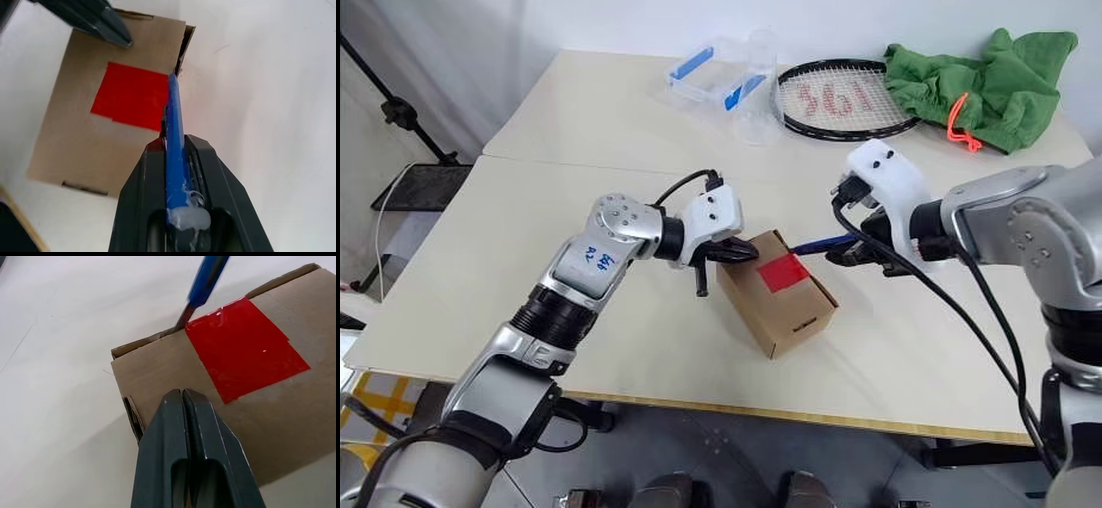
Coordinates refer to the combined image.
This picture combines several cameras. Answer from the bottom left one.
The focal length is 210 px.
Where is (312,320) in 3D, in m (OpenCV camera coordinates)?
(0.077, -0.034, 0.108)

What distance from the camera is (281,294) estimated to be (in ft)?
0.387

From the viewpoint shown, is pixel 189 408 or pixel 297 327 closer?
pixel 189 408

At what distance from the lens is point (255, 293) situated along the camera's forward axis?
125 mm

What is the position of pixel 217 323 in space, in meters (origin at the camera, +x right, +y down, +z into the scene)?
(0.028, -0.034, 0.117)

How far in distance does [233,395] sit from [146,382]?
0.147 ft

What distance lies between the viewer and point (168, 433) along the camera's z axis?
63mm

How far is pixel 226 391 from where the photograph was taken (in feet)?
0.322

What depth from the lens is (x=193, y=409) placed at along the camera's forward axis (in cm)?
7.6

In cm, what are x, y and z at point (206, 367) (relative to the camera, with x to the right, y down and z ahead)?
(2.0, -0.8, 10.8)

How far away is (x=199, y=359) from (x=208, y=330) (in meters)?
0.019

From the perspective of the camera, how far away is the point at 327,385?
9.4cm

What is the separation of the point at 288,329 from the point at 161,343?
6.9 centimetres

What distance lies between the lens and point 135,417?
0.107 meters

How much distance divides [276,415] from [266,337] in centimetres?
4.2

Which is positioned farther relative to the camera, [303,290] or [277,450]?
[303,290]

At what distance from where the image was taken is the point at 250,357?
0.104 metres

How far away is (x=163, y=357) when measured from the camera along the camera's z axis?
0.379 feet

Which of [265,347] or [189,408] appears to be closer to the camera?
[189,408]

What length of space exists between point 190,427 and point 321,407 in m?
0.066
